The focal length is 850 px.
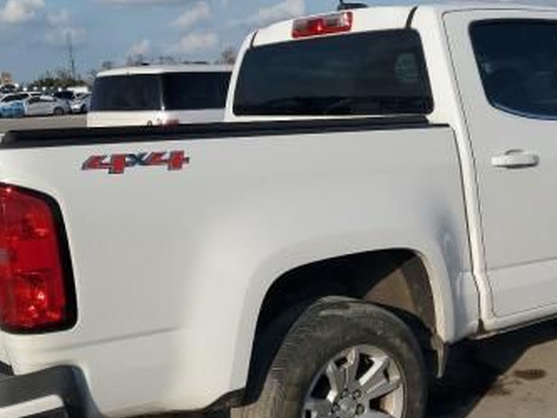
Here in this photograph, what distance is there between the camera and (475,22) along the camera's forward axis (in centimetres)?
371

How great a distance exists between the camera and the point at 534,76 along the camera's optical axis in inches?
153

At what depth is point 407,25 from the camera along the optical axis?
368 centimetres

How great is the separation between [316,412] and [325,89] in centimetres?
170

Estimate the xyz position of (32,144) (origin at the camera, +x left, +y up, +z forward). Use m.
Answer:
(0.69, 0.18, 2.48)

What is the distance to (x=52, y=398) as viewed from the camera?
2486 mm

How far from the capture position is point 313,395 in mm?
3146

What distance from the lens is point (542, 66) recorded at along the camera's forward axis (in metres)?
3.95

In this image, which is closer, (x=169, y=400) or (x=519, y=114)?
(x=169, y=400)

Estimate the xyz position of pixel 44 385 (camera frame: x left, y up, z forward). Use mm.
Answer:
(678, -514, 2500)

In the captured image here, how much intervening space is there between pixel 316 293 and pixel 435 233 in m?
0.52

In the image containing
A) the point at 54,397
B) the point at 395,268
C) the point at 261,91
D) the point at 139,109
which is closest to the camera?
the point at 54,397

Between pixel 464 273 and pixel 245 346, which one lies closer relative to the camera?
pixel 245 346

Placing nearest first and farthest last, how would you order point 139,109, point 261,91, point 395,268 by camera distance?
1. point 395,268
2. point 261,91
3. point 139,109

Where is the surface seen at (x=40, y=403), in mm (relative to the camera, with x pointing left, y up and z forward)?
(682, -562, 2474)

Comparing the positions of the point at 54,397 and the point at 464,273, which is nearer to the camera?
the point at 54,397

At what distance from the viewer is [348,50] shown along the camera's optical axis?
158 inches

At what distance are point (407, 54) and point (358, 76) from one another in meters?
0.32

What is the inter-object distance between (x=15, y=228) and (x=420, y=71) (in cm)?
188

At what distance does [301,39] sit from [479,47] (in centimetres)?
97

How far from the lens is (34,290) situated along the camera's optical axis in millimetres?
2492

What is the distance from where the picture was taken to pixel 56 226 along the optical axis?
2462mm

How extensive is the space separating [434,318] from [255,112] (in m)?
1.69
